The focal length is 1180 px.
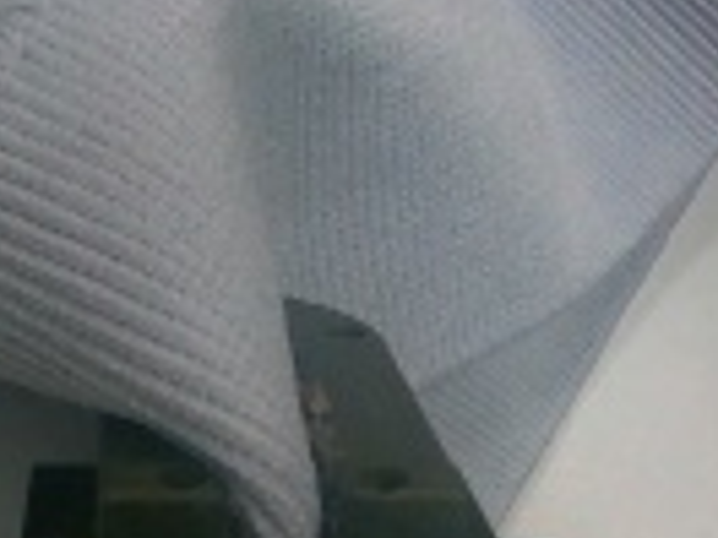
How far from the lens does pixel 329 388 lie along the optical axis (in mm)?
97

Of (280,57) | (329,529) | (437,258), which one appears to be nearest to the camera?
(329,529)

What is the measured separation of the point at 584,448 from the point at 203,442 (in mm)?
67

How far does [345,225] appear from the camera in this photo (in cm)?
12.6

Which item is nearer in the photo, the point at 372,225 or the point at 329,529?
the point at 329,529

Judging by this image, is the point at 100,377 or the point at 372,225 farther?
the point at 372,225

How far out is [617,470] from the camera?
14.5 cm

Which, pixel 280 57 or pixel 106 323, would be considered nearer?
pixel 106 323

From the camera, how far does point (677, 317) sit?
15.9 cm

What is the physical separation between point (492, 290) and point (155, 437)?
5.9cm

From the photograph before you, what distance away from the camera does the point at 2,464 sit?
114 mm

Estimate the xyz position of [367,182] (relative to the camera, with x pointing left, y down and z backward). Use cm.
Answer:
(0.0, -0.9, -12.5)

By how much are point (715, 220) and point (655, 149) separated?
0.064 ft

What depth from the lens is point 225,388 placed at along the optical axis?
8.5 centimetres

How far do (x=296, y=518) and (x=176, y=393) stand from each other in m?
0.012

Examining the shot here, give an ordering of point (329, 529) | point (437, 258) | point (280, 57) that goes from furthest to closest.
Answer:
1. point (437, 258)
2. point (280, 57)
3. point (329, 529)

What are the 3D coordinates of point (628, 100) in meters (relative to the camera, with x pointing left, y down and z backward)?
(-0.032, -0.020, -0.157)

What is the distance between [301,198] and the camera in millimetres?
122

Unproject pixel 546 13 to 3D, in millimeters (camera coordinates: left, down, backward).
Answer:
(-22, -31, -155)

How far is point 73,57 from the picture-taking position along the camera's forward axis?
8.8 centimetres

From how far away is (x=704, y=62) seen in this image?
0.160m

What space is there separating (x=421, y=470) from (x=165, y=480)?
18 millimetres

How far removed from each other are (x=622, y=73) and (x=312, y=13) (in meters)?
0.060
